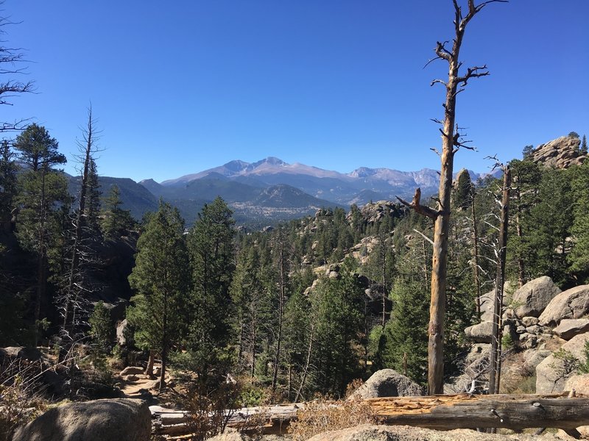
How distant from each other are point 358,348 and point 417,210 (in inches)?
1414

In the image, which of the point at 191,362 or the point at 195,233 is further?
the point at 195,233

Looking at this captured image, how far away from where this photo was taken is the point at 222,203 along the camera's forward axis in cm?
3055

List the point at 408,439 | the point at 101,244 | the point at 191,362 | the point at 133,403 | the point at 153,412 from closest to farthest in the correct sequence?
the point at 408,439 < the point at 133,403 < the point at 153,412 < the point at 191,362 < the point at 101,244

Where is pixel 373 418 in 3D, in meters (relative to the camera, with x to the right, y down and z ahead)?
(1.65, 4.15, 6.67)

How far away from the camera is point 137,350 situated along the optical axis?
96.2 feet

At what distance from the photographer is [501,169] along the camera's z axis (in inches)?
421

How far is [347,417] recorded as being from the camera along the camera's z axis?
6.69 metres

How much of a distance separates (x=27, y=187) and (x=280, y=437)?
30.5m

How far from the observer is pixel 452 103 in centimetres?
737

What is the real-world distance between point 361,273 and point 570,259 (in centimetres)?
4071

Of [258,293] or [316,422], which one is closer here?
[316,422]

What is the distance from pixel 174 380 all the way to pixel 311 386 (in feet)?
33.6

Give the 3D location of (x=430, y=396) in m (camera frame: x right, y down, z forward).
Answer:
(2.98, 3.87, 7.00)

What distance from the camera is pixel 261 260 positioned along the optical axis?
7356cm

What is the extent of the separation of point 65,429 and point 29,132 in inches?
1483

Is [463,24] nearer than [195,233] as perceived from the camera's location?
Yes

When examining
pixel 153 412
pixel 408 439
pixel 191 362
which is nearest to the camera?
pixel 408 439

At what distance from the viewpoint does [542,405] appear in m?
6.46

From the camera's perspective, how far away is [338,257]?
3125 inches

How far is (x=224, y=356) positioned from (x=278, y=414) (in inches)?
520

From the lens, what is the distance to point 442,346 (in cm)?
762

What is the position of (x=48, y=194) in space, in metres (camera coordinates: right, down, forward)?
(-20.30, -2.15, 26.30)
